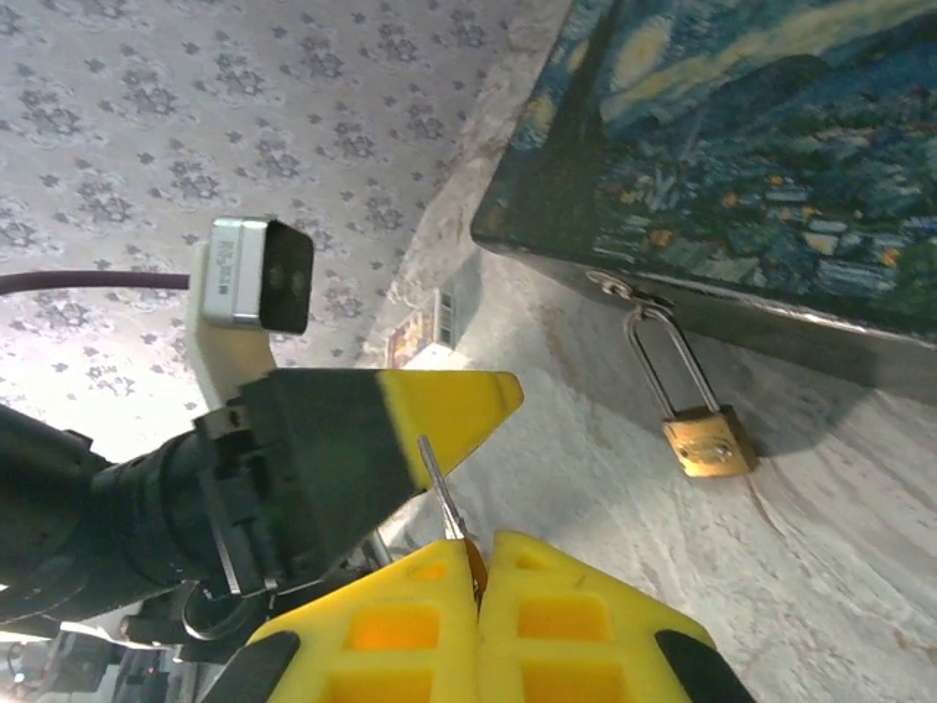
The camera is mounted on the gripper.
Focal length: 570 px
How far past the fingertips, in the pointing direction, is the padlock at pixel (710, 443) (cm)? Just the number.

11.0

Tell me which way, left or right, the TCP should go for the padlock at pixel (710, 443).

right

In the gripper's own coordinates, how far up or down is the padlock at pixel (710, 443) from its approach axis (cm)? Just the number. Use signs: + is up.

-5.1

